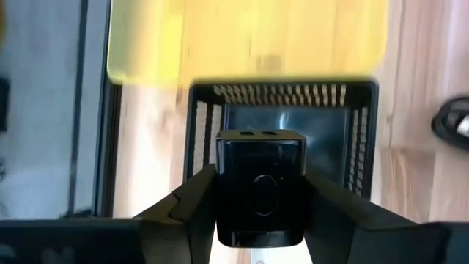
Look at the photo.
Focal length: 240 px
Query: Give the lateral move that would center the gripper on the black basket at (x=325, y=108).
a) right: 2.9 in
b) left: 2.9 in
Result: a)
